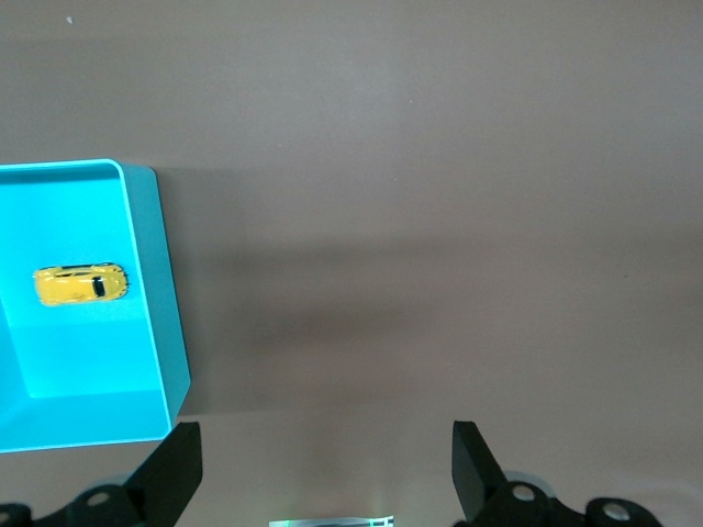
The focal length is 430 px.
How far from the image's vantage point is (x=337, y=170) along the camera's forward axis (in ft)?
1.698

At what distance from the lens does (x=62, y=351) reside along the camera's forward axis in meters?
0.567

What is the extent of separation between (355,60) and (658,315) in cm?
53.4

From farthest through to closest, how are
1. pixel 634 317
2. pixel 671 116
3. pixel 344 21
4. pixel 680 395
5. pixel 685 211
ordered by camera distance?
pixel 680 395 > pixel 634 317 > pixel 685 211 > pixel 671 116 > pixel 344 21

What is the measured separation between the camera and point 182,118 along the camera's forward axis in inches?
19.40

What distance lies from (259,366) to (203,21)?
426mm

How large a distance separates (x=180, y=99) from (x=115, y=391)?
1.312 ft

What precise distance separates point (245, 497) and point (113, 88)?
23.19 inches

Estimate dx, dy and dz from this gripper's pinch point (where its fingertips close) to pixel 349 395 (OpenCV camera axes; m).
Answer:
(0.003, 0.119, 0.439)

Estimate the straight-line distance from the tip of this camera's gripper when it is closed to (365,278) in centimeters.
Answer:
39.6

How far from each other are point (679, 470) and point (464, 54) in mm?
710

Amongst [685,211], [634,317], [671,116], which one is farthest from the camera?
[634,317]

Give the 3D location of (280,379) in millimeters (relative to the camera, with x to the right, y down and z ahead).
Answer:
(-103, 155, 592)

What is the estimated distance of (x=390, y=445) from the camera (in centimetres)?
63.0

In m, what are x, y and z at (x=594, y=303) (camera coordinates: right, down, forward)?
(0.330, 0.049, 0.582)

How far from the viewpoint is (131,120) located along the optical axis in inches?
19.33

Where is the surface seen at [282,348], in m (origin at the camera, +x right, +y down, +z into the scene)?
(-0.098, 0.109, 0.579)

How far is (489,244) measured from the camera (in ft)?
1.812

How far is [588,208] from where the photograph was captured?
1.788ft

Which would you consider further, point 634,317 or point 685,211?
point 634,317

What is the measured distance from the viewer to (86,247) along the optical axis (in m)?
0.531

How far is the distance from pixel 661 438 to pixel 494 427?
267 millimetres

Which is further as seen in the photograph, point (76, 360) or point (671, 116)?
point (76, 360)

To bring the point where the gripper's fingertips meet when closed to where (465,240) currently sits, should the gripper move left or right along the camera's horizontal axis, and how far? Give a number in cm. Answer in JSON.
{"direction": "right", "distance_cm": 15.3}

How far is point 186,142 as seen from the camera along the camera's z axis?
0.500 m

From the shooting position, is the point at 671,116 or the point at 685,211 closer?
the point at 671,116

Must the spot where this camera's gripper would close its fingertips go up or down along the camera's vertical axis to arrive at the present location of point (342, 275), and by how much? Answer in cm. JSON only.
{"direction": "up", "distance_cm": 5.3}
